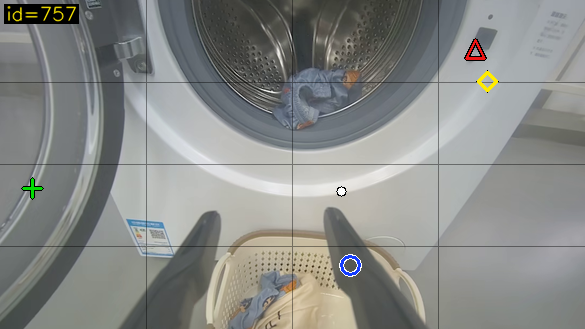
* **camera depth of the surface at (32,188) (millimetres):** 196
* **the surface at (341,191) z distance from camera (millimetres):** 422
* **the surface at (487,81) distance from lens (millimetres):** 337
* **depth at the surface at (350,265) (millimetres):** 76
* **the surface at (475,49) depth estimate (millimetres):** 324
